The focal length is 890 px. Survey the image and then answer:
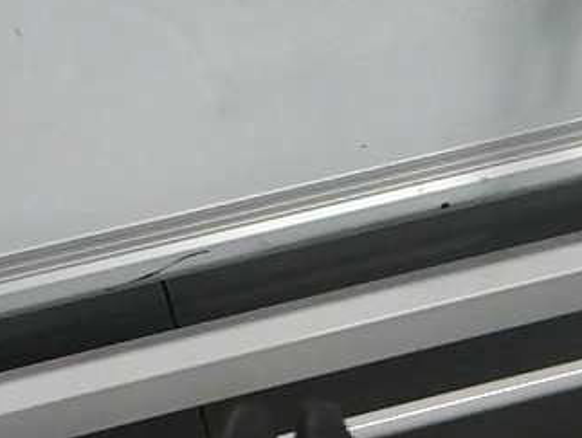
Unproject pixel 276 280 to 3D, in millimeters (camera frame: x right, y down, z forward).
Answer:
(-4, 17, 252)

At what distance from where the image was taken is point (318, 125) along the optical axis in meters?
0.237

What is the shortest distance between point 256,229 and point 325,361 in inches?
1.77

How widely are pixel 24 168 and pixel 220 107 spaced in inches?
2.06

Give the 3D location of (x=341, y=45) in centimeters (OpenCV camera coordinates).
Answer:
(1.3, -4.4, 22.6)

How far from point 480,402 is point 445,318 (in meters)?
0.064

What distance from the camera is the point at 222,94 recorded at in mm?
226

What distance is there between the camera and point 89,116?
0.221 metres

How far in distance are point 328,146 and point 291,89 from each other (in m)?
0.021

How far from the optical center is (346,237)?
248 mm

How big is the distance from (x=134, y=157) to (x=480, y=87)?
0.095 m

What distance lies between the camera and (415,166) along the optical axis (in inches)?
9.75

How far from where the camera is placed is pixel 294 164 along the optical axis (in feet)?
0.794

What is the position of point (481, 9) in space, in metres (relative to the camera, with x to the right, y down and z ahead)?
(0.049, -0.054, 0.229)

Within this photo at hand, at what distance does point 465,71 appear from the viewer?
238 mm

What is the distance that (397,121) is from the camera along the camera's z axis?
24.2 cm

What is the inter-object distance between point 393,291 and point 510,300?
0.109 feet

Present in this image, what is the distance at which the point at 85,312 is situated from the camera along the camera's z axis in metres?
0.249
